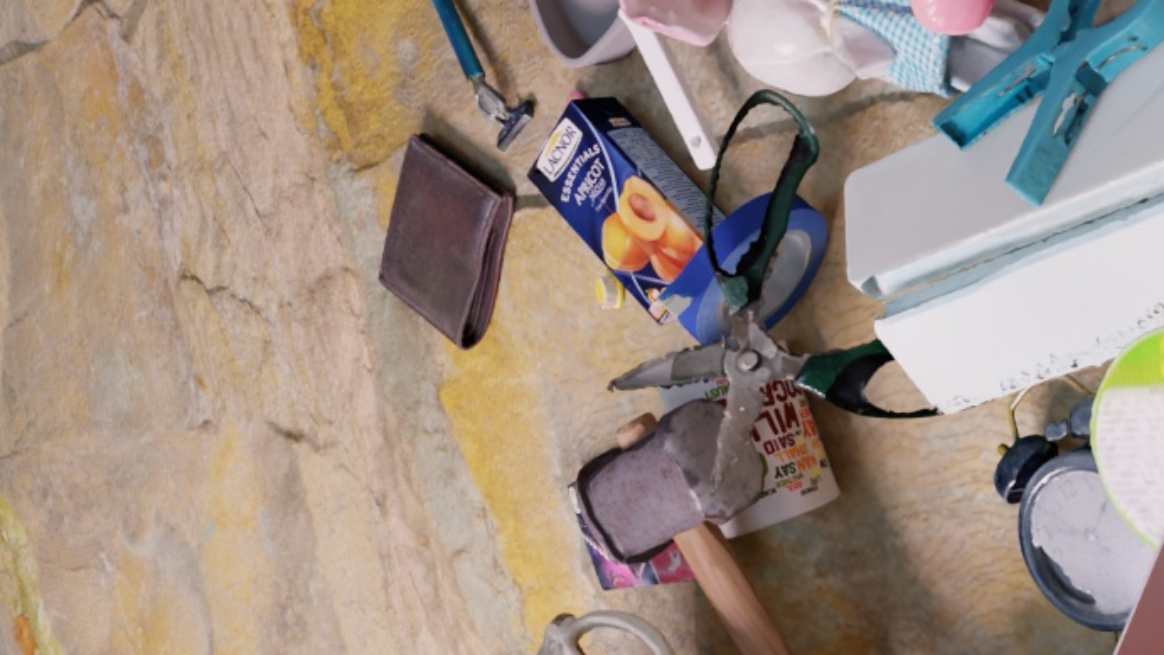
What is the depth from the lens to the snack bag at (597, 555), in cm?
93.8
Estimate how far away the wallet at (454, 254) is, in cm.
104.3
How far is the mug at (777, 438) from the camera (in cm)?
85.5
